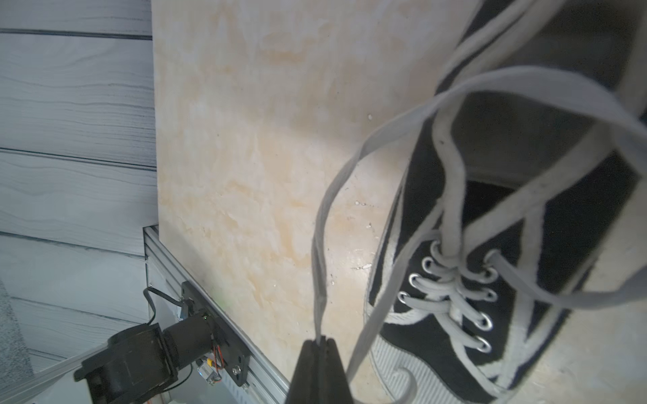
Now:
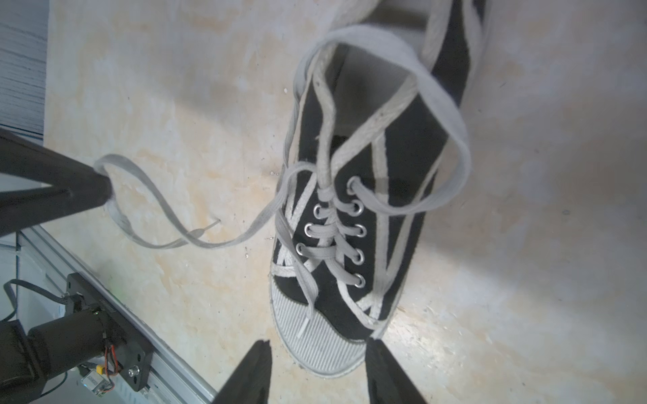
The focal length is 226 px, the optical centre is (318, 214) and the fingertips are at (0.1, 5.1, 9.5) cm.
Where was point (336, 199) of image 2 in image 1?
[464, 268]
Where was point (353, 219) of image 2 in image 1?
[481, 285]
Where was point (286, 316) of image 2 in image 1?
[386, 359]
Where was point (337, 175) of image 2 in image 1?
[472, 251]
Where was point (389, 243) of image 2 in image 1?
[532, 316]
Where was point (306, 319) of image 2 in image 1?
[409, 365]
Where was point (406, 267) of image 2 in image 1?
[551, 339]
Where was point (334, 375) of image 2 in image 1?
out of view
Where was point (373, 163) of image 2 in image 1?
[523, 236]
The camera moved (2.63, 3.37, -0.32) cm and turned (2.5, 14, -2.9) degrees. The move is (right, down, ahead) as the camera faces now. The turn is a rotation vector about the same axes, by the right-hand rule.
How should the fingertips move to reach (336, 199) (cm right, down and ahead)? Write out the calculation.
Same point in image 1: (464, 268)
Lens distortion: small
With the camera's turn undone = (464, 268) rotated by (-2.5, -14, 2.9) degrees = (394, 277)
Disparity in y = 277 - 199 = 78 px
Pixels from centre = 277 - 214 = 63 px
Depth = (focal length * move down - pixels from centre * move ahead) / disparity = (226 * 3.37 - 63 * (-0.32)) / 78 = (761.62 - (-20.16)) / 78 = 781.78 / 78 = 10.0 cm
Right of the camera = (x - centre x) * depth / focal length = (336 - 318) * 10.0 / 226 = 0.8 cm
Down from the camera = (y - centre y) * depth / focal length = (199 - 214) * 10.0 / 226 = -0.7 cm
Offset = (right, down, depth) - fingertips = (0.8, -0.7, 10.0) - (0.1, 5.1, 9.5) = (0.7, -5.8, 0.5) cm
Between the fingers? no
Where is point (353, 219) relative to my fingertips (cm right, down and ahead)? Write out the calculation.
Same point in image 1: (481, 285)
Lens distortion: small
With the camera's turn undone = (481, 285) rotated by (-2.5, -14, 2.9) degrees = (407, 292)
Disparity in y = 292 - 219 = 73 px
Pixels from centre = 292 - 214 = 78 px
Depth = (focal length * move down - pixels from centre * move ahead) / disparity = (226 * 3.37 - 78 * (-0.32)) / 73 = (761.62 - (-24.96)) / 73 = 786.58 / 73 = 10.8 cm
Right of the camera = (x - centre x) * depth / focal length = (353 - 318) * 10.8 / 226 = 1.7 cm
Down from the camera = (y - centre y) * depth / focal length = (219 - 214) * 10.8 / 226 = 0.2 cm
Offset = (right, down, depth) - fingertips = (1.7, 0.2, 10.8) - (0.1, 5.1, 9.5) = (1.6, -4.9, 1.3) cm
Between the fingers? no
